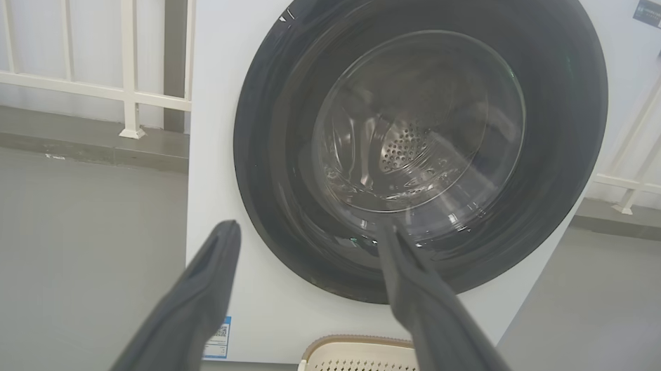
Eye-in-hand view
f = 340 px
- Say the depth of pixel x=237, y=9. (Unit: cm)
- Pixel x=237, y=9 sits about 37.9 centimeters away.
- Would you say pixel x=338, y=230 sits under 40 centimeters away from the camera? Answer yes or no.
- No
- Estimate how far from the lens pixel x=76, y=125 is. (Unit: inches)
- It's roughly 51.2 inches from the lens.
